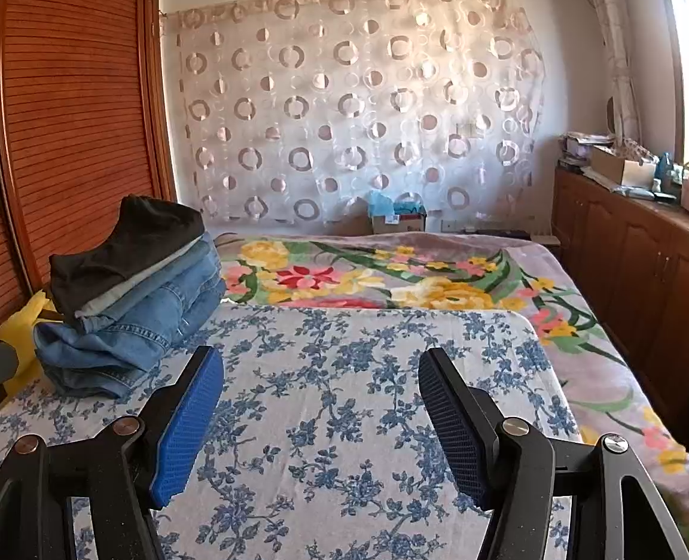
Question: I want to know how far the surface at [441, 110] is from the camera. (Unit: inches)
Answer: approx. 76.4 inches

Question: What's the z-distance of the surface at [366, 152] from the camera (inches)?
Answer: approx. 83.1 inches

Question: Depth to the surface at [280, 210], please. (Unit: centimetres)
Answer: approx. 230.9 centimetres

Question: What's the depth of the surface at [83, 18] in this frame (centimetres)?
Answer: approx. 73.9 centimetres

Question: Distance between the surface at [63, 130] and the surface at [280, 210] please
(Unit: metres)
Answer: approx. 1.573 metres

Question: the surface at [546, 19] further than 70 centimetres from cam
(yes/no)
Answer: yes

